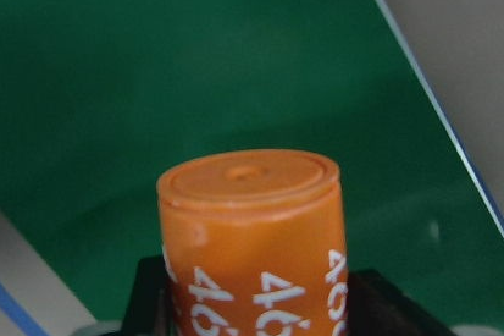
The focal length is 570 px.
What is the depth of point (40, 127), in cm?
18.7
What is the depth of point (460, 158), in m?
0.195
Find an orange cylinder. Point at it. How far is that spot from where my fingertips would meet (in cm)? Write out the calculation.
Where the fingertips would meet: pixel (259, 288), depth ~ 16.0 cm
Orange cylinder: pixel (252, 218), depth ~ 12.0 cm
Forward = object depth - fingertip depth = 12.0 - 16.0 = -4.0 cm
Right of the fingertips ~ -0.5 cm
Down from the fingertips ~ -2.9 cm
Total distance = sqrt(forward**2 + right**2 + down**2) = sqrt((-4.0)**2 + (-0.5)**2 + (-2.9)**2) = 5.0 cm
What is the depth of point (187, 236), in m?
0.127
